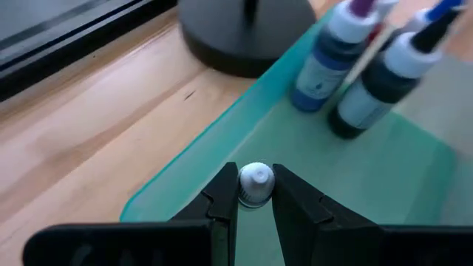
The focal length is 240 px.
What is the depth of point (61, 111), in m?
0.207
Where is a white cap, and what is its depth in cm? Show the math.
Pixel: (256, 174)
Opposite edges: (256, 207), (257, 163)
Size in pixels = sqrt((257 - 256)^2 + (207 - 163)^2) = 44 px
Real size: about 1.8 cm
Distance from the camera = focal length * real size / size in pixels = 240 * 1.8 / 44 = 9.8 cm
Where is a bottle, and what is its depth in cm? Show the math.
Pixel: (338, 48)
Opposite edges: (314, 40), (353, 65)
Size in pixels = sqrt((353 - 314)^2 + (65 - 40)^2) = 46 px
Real size: about 3.4 cm
Distance from the camera = focal length * real size / size in pixels = 240 * 3.4 / 46 = 17.7 cm
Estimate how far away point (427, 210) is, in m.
0.200
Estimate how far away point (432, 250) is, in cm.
3.7
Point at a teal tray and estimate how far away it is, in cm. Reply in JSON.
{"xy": [383, 172], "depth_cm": 21.3}
